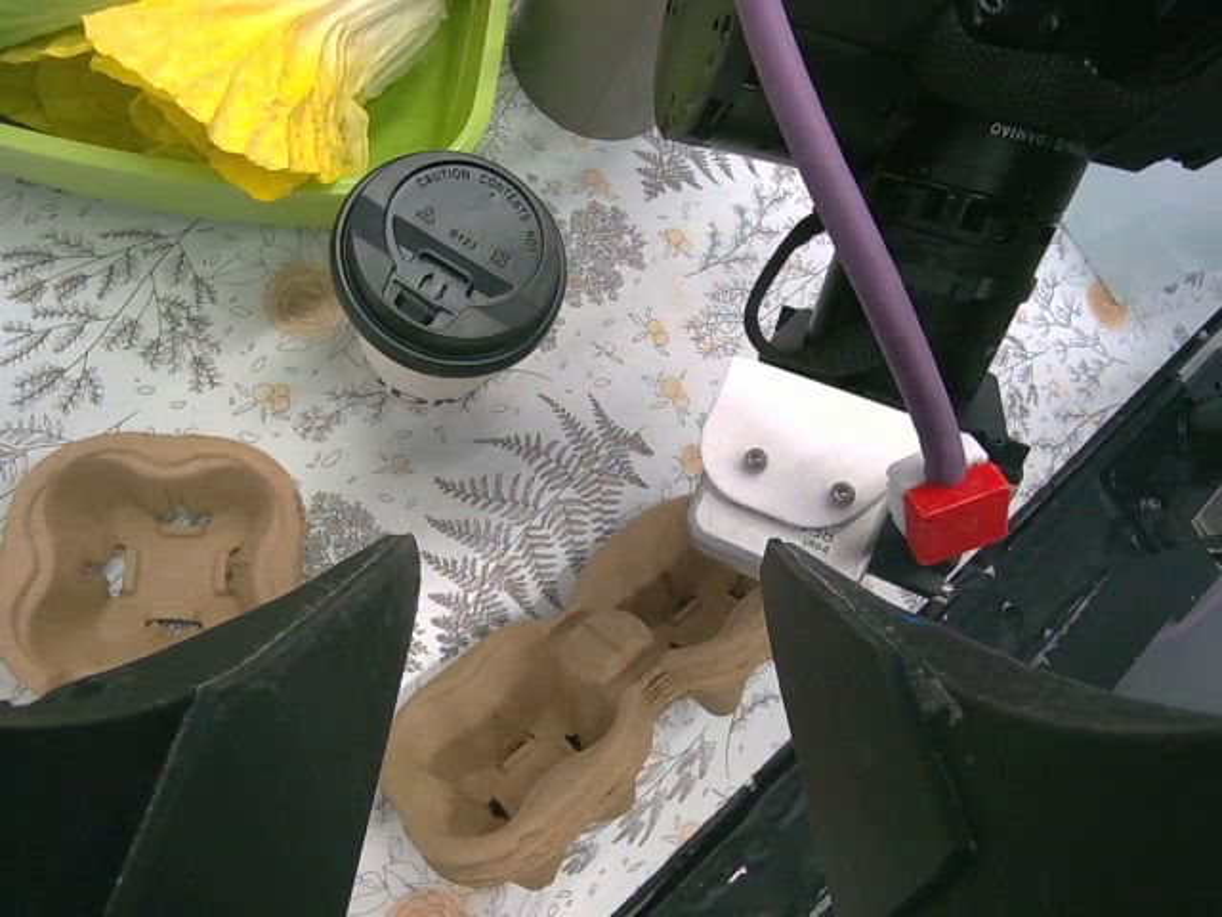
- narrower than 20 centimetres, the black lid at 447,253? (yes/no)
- Yes.
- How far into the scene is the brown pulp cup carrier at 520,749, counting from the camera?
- About 33.7 centimetres from the camera.
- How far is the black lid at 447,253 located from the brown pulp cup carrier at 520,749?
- Approximately 21.7 centimetres.
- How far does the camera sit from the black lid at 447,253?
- The black lid at 447,253 sits about 27.8 centimetres away.
